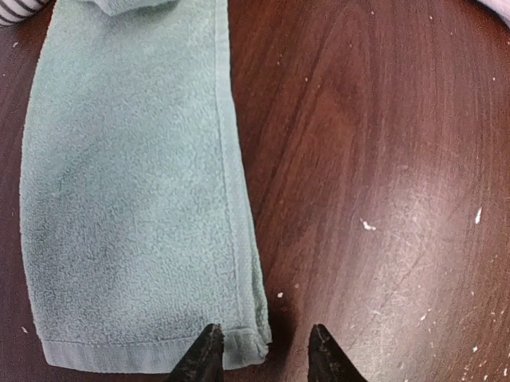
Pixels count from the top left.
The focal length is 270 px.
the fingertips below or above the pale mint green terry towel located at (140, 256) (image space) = Below
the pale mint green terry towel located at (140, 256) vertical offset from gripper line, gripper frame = 2 cm up
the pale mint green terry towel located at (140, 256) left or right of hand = Left
